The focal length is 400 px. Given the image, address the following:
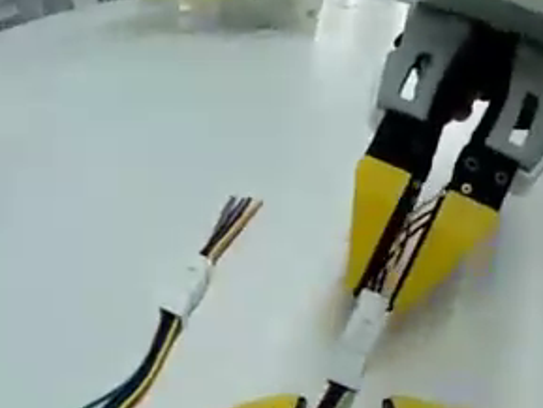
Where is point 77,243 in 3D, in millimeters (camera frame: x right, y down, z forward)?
(-106, 20, 196)

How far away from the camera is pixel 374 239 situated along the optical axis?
13.6cm

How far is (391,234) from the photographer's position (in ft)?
0.448

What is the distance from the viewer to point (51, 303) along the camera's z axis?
0.162 m

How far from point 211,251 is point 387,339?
9.3 cm

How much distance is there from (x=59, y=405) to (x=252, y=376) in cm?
8.0

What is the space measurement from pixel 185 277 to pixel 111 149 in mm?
155

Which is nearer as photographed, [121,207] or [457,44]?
[457,44]

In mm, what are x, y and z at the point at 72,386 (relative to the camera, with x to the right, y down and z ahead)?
(-82, 69, 130)

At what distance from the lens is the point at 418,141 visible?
0.139 meters

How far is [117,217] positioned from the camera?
217 millimetres

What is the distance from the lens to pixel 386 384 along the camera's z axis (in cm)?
14.0

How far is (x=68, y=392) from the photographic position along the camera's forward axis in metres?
0.128

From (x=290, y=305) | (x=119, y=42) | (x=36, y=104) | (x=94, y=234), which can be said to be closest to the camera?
(x=290, y=305)

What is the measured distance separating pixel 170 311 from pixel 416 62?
0.477ft

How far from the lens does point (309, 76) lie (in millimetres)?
446

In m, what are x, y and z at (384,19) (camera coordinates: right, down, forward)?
(0.287, -0.505, 0.967)

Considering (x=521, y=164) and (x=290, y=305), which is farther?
(x=290, y=305)

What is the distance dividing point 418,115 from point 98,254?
165 millimetres

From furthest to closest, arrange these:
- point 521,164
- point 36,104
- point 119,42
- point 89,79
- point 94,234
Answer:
1. point 119,42
2. point 89,79
3. point 36,104
4. point 94,234
5. point 521,164

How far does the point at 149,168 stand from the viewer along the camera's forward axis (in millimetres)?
260

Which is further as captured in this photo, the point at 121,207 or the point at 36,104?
the point at 36,104

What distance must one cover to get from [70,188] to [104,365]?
13.6 centimetres
